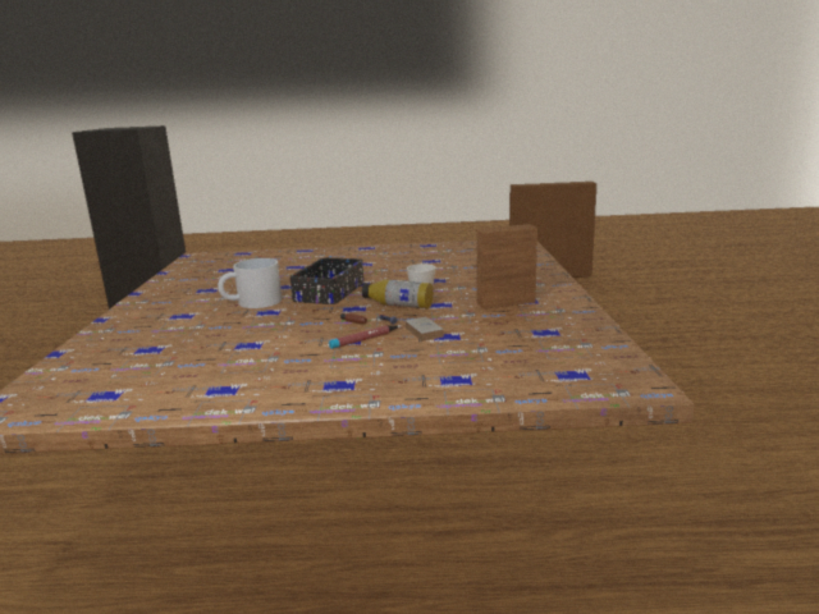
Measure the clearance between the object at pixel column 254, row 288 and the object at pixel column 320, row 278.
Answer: about 2 centimetres
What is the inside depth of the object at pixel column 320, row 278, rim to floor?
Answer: about 4 centimetres
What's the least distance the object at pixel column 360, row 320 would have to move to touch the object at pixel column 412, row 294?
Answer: about 8 centimetres
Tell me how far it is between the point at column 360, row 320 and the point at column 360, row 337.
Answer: about 8 centimetres
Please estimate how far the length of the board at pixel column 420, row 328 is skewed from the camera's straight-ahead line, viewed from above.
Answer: about 23°
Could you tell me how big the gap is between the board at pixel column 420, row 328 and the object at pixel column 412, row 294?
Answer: about 6 centimetres
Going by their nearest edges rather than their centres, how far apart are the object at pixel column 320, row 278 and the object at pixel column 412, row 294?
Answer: about 5 centimetres
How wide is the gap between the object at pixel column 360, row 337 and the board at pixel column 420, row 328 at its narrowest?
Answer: about 1 centimetre
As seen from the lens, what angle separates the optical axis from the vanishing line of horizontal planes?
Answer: about 19°
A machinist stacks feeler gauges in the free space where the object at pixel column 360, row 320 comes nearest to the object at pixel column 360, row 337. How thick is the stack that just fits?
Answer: about 5 centimetres
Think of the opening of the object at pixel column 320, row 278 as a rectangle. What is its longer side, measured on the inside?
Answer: about 15 centimetres
